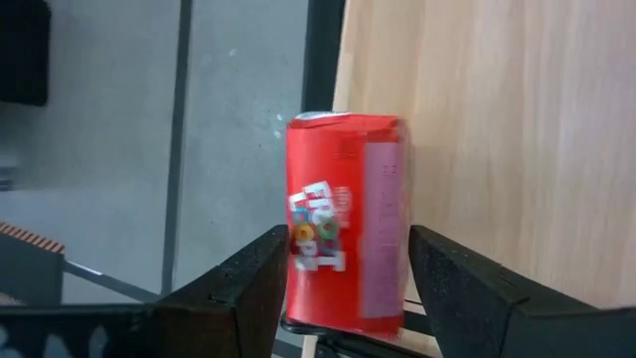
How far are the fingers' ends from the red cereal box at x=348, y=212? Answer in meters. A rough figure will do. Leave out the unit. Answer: 0.02
